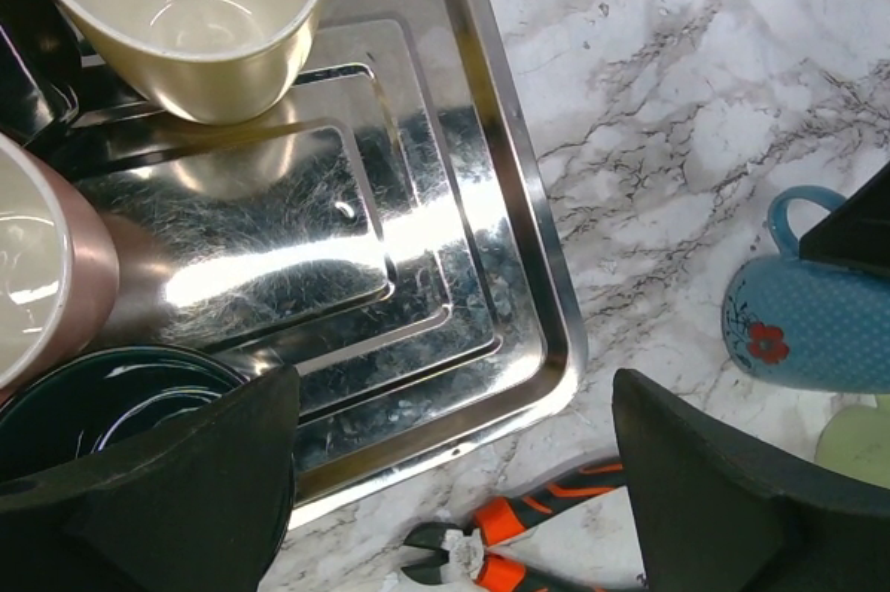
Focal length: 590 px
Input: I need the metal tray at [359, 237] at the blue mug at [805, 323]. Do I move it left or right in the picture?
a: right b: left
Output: a
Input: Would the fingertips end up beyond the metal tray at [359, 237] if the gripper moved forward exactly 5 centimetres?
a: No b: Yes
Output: a
